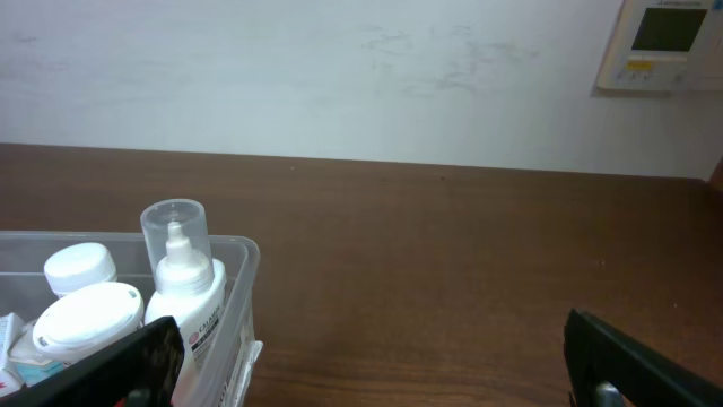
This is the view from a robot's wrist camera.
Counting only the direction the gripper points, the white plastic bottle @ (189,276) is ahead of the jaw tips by 8.9 centimetres.
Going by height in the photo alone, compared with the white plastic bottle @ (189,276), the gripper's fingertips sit lower.
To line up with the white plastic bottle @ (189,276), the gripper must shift left.
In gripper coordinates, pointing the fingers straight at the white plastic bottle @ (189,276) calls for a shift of 9.1 centimetres left and 4.6 centimetres down.
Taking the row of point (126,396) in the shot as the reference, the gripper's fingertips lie above it.
